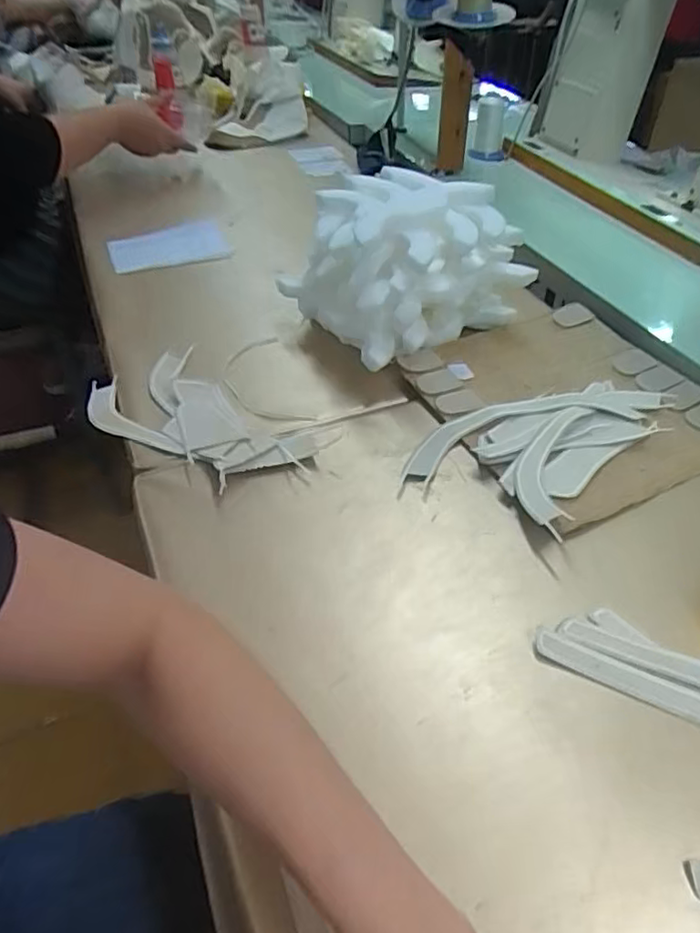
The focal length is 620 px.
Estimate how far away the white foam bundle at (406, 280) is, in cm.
72.2
